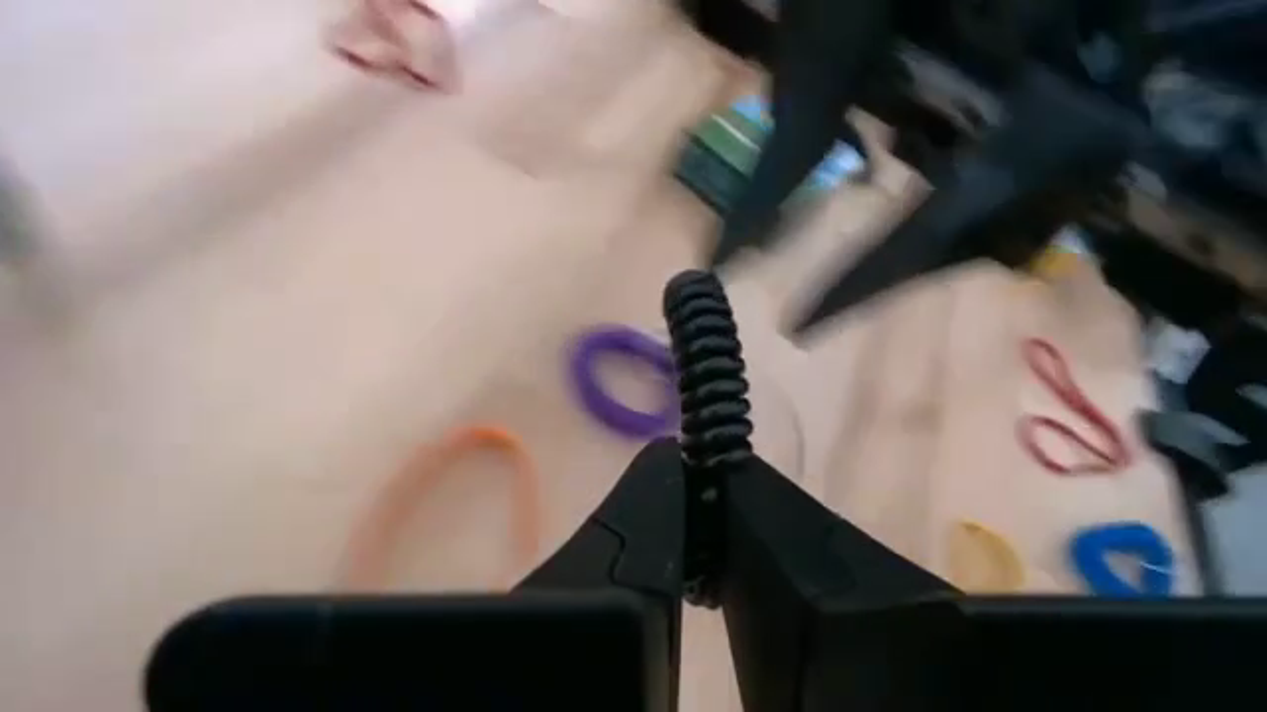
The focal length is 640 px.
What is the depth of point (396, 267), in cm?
25.0
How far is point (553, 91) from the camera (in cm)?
35.5
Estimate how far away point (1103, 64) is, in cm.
15.0
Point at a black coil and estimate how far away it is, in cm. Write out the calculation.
Pixel: (707, 376)
Edge pixels: (677, 373), (742, 365)
Size in the image = sqrt((742 - 677)^2 + (373 - 365)^2) = 65 px
Actual size: about 1.0 cm
Depth = focal length * actual size / size in the image = 640 * 1.0 / 65 = 9.8 cm
